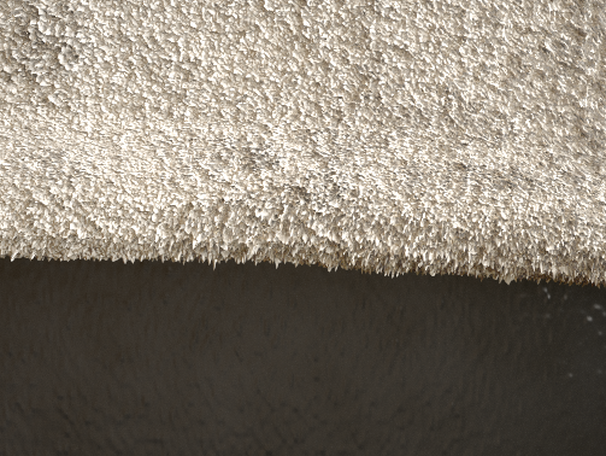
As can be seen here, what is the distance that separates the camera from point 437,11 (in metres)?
0.29

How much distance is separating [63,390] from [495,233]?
16 cm

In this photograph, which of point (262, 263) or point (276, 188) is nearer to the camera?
point (276, 188)

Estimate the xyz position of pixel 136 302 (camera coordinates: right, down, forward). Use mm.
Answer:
(-54, 24, 350)

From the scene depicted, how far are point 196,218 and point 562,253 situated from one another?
107mm

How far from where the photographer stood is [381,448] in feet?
1.19

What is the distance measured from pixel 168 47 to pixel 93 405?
131mm

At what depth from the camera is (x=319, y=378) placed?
1.17 ft

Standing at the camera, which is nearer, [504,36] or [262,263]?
[504,36]

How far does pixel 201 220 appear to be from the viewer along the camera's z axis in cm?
31

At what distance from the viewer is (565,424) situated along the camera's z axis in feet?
1.18

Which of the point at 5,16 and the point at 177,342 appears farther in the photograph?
the point at 177,342

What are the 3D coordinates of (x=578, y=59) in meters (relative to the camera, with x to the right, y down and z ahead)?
(0.08, -0.05, 0.30)

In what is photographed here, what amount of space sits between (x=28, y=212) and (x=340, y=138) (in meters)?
0.09

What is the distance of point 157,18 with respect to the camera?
299 mm

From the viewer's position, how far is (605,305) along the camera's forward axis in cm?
35

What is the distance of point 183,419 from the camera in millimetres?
363

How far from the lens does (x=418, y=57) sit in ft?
0.98

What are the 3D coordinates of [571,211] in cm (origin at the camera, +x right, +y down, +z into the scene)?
(8, 0, 30)

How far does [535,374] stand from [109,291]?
0.47ft

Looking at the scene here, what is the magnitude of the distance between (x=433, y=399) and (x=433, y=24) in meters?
0.13
